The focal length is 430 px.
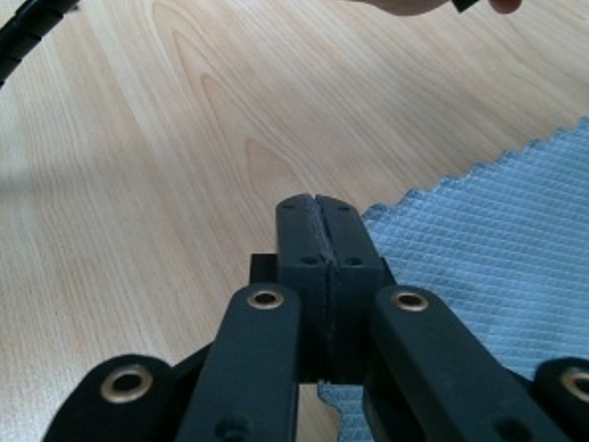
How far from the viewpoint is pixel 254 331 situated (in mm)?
64

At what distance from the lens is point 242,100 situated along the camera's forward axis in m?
0.236

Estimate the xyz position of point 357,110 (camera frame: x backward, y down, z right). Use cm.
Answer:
(-24.0, -6.2, 3.5)

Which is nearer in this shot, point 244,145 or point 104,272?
point 104,272

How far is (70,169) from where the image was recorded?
0.197m

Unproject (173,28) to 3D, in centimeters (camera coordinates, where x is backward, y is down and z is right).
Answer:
(-27.1, -12.3, -7.8)

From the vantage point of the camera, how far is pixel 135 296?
0.163m

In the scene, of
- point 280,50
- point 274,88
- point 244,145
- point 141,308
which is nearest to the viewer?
point 141,308

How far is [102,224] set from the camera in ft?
0.593

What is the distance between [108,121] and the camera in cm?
21.7

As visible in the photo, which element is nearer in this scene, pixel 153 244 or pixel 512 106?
pixel 153 244

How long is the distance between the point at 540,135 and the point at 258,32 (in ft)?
0.588

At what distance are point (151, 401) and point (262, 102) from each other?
0.666ft

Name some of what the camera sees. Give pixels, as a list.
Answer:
- cloth [572, 238]

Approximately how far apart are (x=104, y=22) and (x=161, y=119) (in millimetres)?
104

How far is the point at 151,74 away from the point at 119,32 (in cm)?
4.9

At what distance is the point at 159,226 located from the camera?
183mm

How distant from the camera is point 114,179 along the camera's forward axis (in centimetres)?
19.6
